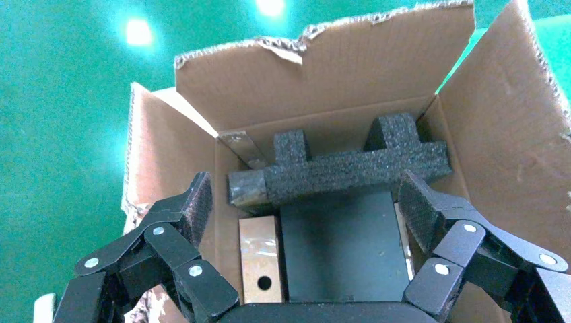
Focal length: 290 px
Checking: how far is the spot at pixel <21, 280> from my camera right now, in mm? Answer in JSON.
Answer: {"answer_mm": 428}
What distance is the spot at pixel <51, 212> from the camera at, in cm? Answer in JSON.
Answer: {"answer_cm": 43.6}
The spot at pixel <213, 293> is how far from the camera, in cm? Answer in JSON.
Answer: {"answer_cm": 7.8}
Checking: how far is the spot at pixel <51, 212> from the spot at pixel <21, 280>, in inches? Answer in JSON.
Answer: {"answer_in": 4.2}
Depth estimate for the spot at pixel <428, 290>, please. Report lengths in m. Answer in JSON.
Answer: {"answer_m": 0.076}
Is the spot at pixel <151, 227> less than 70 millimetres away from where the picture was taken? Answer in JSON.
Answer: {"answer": false}
